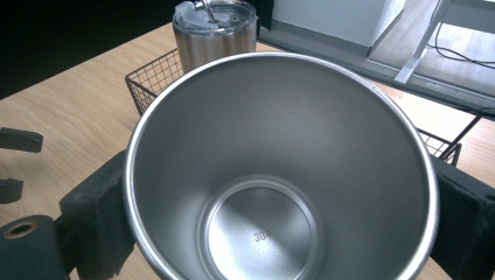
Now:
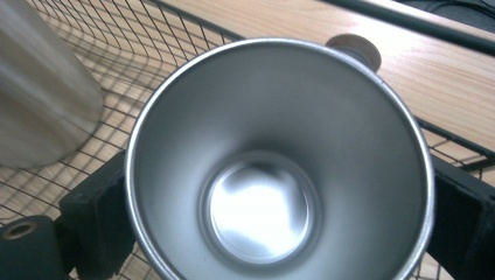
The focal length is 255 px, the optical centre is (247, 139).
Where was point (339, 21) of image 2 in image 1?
hidden
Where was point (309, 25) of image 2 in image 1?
hidden
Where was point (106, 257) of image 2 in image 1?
on the gripper
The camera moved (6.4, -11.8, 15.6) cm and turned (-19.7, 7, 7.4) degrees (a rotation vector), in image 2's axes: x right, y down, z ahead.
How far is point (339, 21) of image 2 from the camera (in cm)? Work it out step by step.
Same point in image 1: hidden, so can't triangulate
Estimated depth ≈ 23.6 cm
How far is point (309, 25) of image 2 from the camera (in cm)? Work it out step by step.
Same point in image 1: hidden, so can't triangulate
Estimated depth ≈ 23.4 cm
